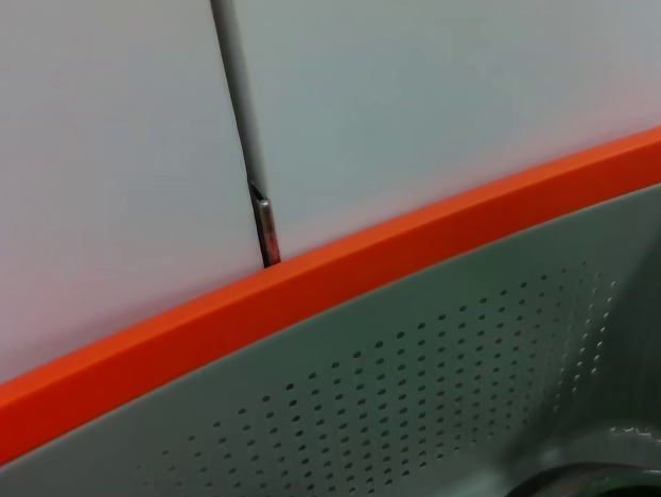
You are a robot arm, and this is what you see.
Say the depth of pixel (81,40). 16.0 centimeters.
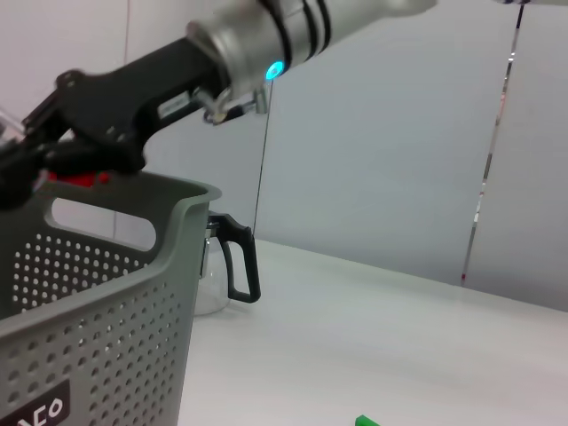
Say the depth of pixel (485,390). 55.8 centimeters.
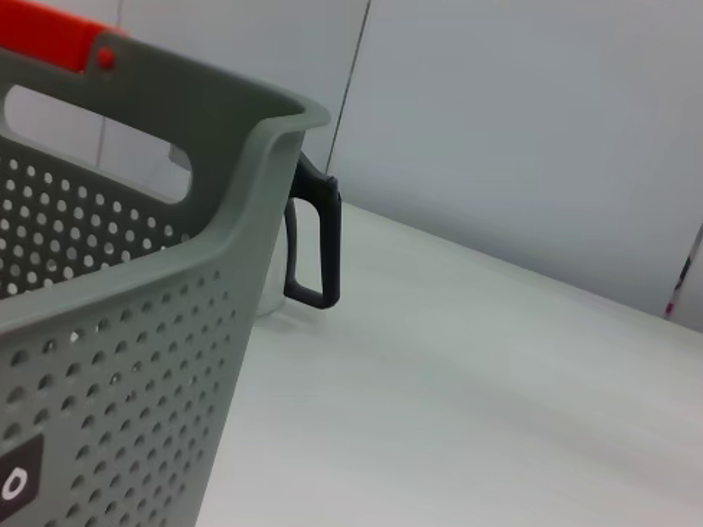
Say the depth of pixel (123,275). 22.8 centimeters.
